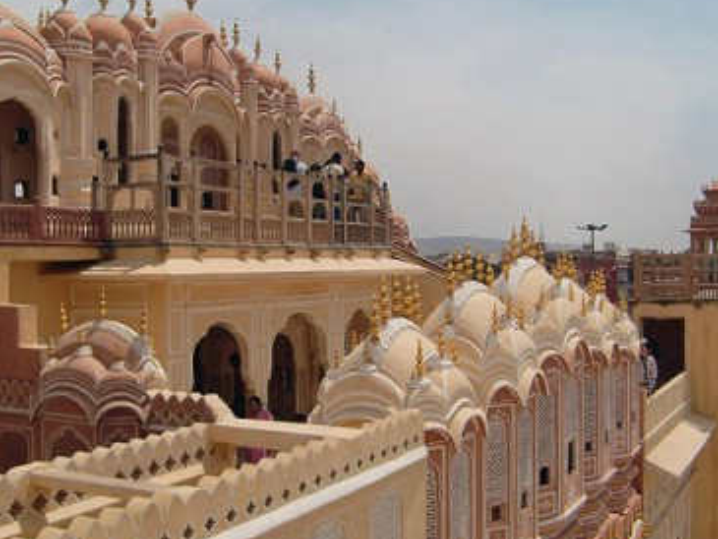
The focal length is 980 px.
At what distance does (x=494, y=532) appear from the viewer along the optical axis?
9.98 meters

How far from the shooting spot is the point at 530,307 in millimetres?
12785

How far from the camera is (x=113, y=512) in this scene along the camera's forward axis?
546cm

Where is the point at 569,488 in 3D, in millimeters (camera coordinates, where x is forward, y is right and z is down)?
(11841, 2556, 2664)

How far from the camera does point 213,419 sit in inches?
357

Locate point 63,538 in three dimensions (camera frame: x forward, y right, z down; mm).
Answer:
(5029, -1528, 1391)

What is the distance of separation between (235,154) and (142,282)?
6.12 m

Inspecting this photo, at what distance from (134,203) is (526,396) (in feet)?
26.4

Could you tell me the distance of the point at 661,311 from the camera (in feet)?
63.6

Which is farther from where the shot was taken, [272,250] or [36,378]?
[272,250]

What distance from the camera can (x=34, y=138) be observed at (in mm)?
14965

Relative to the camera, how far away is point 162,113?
1748cm

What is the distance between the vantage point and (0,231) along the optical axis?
1243cm

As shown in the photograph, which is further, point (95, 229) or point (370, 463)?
point (95, 229)

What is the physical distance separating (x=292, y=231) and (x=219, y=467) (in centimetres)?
810

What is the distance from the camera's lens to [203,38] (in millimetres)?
18295

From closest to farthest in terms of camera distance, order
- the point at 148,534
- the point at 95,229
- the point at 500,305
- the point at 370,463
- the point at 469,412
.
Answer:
1. the point at 148,534
2. the point at 370,463
3. the point at 469,412
4. the point at 500,305
5. the point at 95,229

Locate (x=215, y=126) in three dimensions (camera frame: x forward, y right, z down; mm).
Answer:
(18653, -2742, -2723)

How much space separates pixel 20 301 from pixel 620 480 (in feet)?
28.7

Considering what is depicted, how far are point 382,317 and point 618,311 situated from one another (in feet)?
22.6

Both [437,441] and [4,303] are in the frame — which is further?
[4,303]

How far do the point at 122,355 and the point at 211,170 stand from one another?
9.69 m

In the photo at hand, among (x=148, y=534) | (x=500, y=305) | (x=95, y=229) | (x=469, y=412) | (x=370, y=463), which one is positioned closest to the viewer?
(x=148, y=534)
